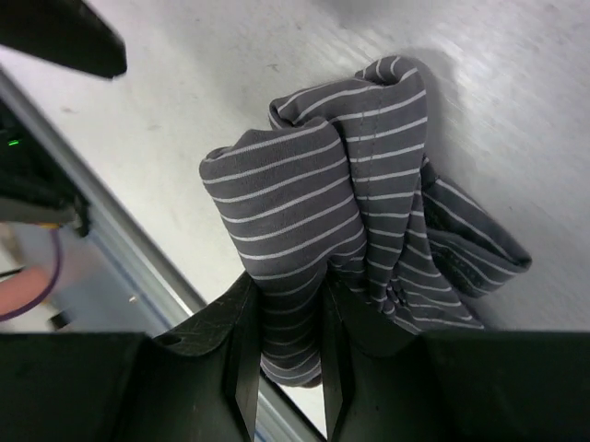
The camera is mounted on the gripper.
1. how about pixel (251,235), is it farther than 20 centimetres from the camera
No
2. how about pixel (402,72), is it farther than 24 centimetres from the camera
No
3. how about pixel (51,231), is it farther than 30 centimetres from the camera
Yes
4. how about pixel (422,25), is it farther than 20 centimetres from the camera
No
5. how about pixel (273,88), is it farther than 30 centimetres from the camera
No
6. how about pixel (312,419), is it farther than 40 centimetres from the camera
No
